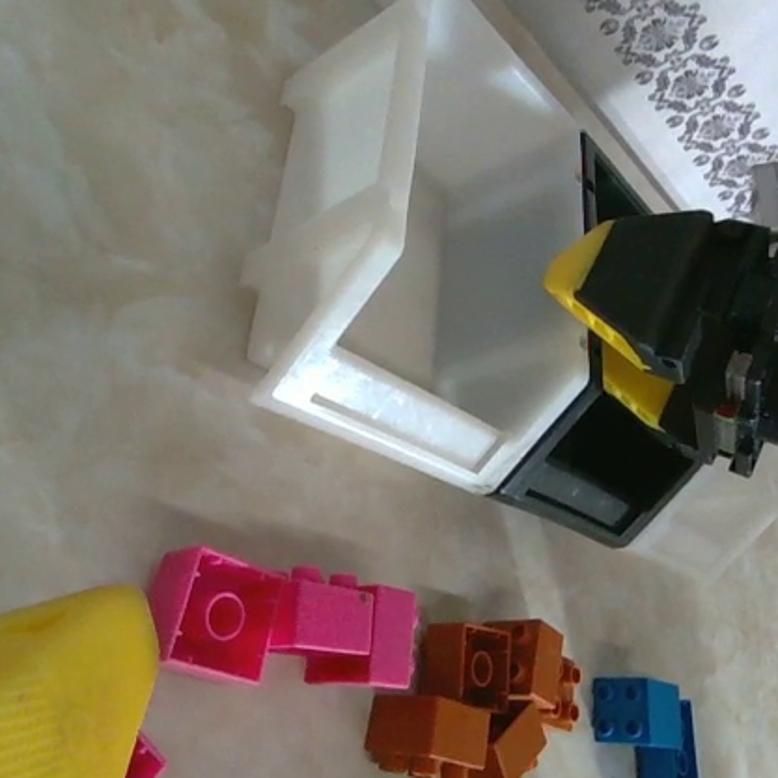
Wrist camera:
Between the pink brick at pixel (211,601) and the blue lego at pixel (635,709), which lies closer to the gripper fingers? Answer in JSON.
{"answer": "pink brick"}

